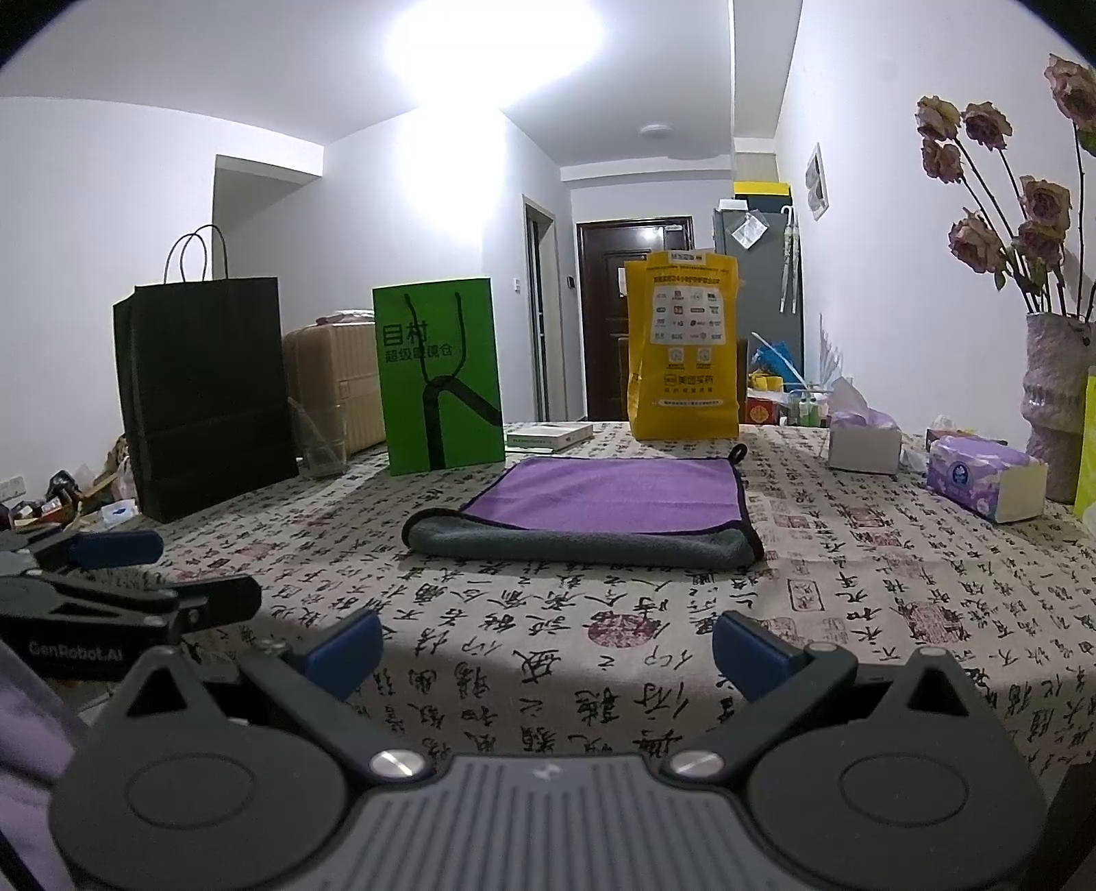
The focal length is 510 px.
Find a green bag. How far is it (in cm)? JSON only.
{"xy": [436, 329], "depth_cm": 67.4}
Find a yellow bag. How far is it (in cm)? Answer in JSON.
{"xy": [683, 345], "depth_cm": 75.5}
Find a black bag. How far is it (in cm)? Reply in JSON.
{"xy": [196, 347], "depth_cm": 56.2}
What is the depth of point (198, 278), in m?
2.313
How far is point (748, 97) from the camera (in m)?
2.402
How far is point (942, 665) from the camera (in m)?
0.066
